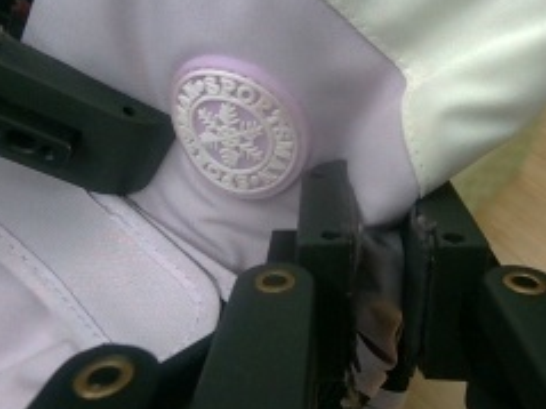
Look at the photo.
[request] Give me the range from the camera to the round embossed badge located at 238,133. Report lengths in cm.
[reply] 8.6 cm
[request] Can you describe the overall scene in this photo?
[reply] Dark gripper parts with brass-coloured rings reach over pale lilac and whitish fabric with visible stitching. A wood-toned surface shows at the right side.
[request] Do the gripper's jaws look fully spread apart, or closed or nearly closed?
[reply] Closed or nearly closed
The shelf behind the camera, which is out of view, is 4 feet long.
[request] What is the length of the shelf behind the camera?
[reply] 4 feet
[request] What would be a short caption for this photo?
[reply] Robot gripper on pale fabric
[request] How far back from the lens is the spot at pixel 282,39? Report lengths in cm.
[reply] 7.7 cm
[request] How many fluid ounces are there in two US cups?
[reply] There are 16 US fluid ounces in two US cups.
